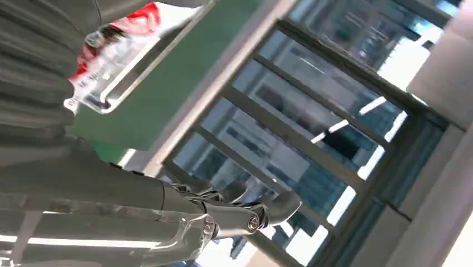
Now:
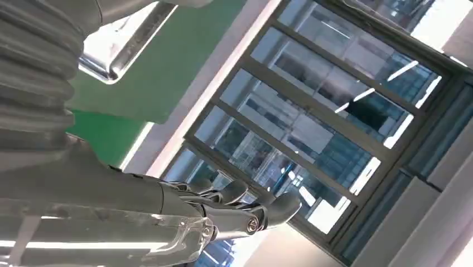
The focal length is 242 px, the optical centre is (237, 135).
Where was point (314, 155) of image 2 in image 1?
[292, 183]
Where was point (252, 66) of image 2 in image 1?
[234, 95]
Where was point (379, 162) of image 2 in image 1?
[353, 191]
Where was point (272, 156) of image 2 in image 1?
[250, 184]
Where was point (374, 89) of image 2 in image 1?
[347, 121]
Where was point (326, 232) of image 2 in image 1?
[304, 264]
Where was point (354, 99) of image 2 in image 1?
[329, 130]
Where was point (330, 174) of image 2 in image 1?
[307, 203]
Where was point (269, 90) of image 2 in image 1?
[248, 119]
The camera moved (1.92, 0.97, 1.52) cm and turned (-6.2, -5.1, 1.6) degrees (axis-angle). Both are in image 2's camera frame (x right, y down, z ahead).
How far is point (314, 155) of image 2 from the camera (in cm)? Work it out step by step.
Match in image 1: (292, 183)
Lens distortion: small
With the camera's turn undone = (292, 183) rotated by (6.2, 5.1, -1.6) degrees = (315, 155)
Disparity in x = 315 - 314 = 1 px, too small to triangulate
Depth ~ 293.9 cm
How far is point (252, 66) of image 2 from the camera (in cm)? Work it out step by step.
Match in image 1: (234, 95)
Lens distortion: small
With the camera's turn undone = (234, 95) rotated by (6.2, 5.1, -1.6) degrees = (254, 67)
Disparity in x = 254 - 252 = 2 px, too small to triangulate
Depth ~ 316.5 cm
